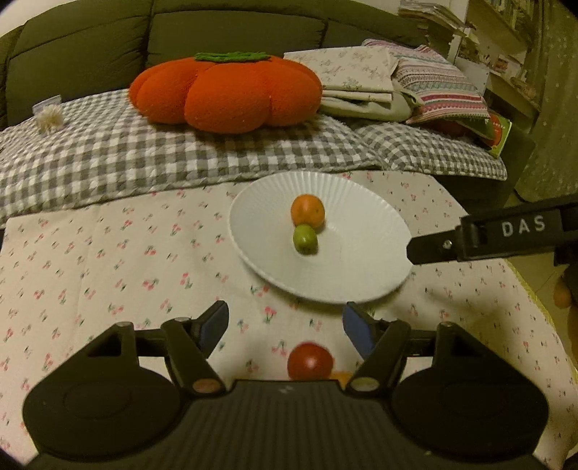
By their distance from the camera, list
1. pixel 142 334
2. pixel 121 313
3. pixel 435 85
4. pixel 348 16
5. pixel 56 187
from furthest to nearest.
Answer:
pixel 348 16 > pixel 435 85 > pixel 56 187 > pixel 121 313 > pixel 142 334

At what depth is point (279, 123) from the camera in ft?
1.33

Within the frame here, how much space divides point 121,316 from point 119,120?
366 mm

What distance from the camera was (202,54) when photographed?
0.38 m

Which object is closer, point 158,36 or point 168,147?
point 168,147

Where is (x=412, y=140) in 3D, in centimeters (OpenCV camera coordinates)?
(28.8, -23.4, 53.2)

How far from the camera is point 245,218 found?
29.4cm

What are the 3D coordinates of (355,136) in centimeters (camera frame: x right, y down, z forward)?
(14.4, -21.8, 51.0)

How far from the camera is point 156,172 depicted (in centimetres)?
34.5

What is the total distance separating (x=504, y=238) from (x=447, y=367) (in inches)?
3.12

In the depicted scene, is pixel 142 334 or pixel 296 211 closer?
pixel 142 334

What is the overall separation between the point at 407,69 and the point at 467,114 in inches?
8.03

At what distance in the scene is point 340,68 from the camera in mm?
576

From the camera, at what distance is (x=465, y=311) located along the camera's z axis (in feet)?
0.89

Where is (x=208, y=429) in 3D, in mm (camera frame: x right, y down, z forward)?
(-16, 39, 45)

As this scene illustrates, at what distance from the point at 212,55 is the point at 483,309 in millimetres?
590

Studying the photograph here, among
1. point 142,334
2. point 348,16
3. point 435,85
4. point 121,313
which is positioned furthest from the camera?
point 348,16

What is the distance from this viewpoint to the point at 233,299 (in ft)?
0.83

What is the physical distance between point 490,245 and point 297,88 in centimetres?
38.2

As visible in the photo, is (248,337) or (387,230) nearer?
(248,337)

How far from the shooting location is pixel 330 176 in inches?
14.37

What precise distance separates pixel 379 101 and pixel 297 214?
0.44 metres

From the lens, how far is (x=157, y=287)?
251 mm
